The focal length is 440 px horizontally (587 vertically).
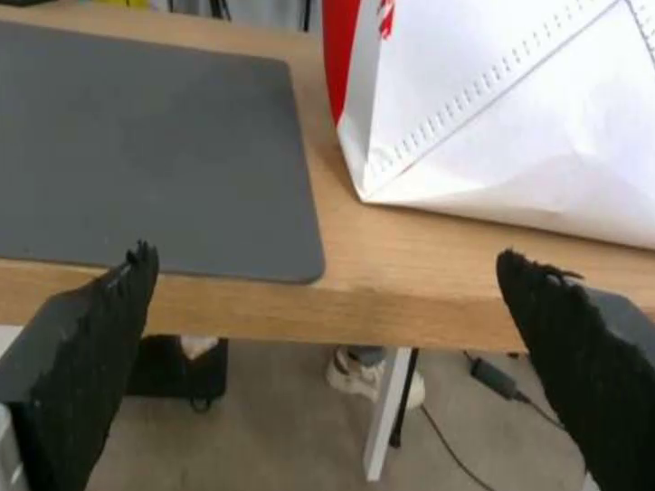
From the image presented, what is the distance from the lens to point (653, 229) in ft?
0.713

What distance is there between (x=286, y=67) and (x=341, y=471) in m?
0.804

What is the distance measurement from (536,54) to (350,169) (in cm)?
9.1

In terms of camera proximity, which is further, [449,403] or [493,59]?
[449,403]

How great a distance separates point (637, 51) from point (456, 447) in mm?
1108

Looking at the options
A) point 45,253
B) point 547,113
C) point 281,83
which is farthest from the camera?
point 281,83

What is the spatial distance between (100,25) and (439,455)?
3.419 ft

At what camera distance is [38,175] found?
0.682 ft

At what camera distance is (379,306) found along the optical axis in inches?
6.68

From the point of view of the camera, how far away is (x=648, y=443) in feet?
0.276

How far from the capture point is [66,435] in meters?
0.079

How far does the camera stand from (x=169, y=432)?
3.337 feet

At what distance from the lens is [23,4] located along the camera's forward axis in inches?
20.01

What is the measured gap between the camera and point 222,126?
0.297 metres

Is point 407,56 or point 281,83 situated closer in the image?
point 407,56

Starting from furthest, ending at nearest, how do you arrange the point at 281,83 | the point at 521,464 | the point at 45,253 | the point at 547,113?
the point at 521,464 → the point at 281,83 → the point at 547,113 → the point at 45,253

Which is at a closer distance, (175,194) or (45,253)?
(45,253)

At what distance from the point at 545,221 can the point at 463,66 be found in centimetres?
6.9

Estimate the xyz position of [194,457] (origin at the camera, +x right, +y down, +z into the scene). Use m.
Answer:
(-0.307, 0.369, 0.985)

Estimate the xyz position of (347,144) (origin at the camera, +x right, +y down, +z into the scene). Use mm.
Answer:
(10, -39, 232)

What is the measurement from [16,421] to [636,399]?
0.371ft

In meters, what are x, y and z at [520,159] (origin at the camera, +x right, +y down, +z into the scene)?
(0.087, -0.029, 0.208)

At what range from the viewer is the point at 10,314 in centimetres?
16.2
